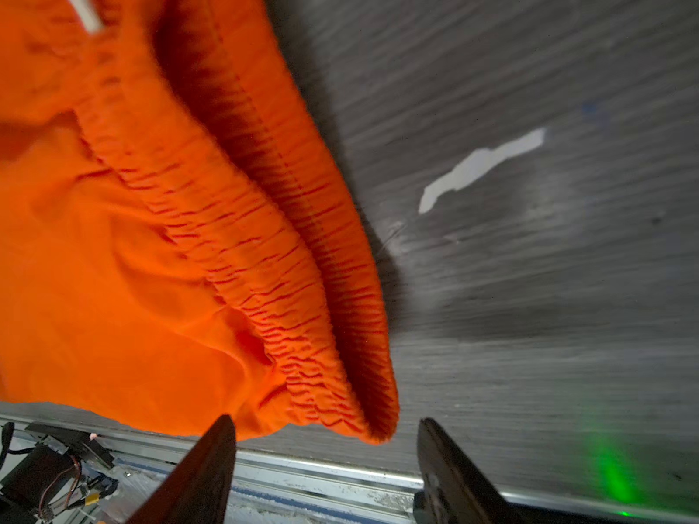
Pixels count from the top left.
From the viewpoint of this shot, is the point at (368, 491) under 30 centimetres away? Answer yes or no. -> Yes
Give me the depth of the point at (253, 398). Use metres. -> Somewhere near 0.138 metres.
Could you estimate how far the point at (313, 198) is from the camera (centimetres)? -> About 9.1 centimetres from the camera.
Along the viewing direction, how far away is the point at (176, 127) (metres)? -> 0.075 metres.
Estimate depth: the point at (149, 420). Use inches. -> 7.2 inches, roughly.
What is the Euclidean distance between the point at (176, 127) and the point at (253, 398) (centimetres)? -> Roughly 11.4 centimetres.
